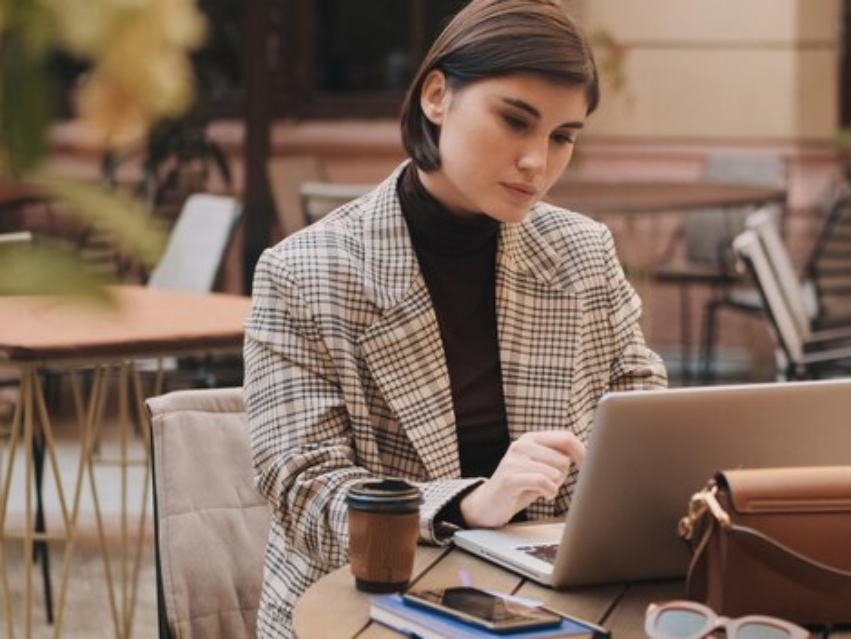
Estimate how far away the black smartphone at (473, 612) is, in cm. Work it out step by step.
Edge pixels: (414, 591), (550, 628)
Actual span across the line of sight ≈ 12.6 cm
Apparent span = sqrt((550 - 414)^2 + (628 - 591)^2) = 141 px
Focal length ≈ 1870 px
Distance from the camera = focal length * actual span / apparent span = 1870 * 12.6 / 141 = 167.1 cm
